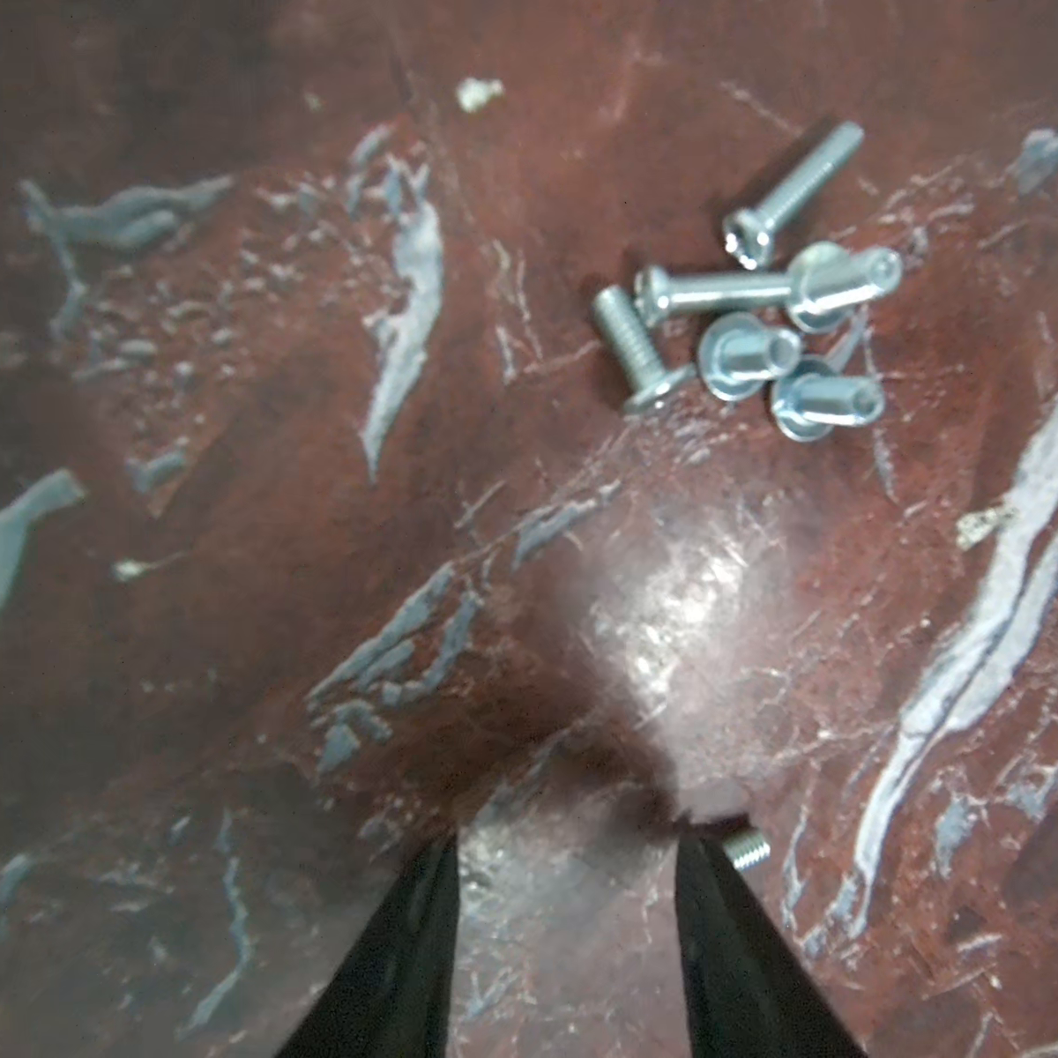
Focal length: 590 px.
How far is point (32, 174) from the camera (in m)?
0.070
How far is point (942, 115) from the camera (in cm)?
8.7
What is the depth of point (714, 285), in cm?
8.2
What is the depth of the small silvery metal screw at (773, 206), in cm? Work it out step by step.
True size ~ 2.1 cm
Edges: (734, 257), (831, 131)
Size in the image = sqrt((831 - 734)**2 + (257 - 131)**2) = 159 px
Depth = focal length * true size / size in the image = 590 * 2.1 / 159 = 7.8 cm
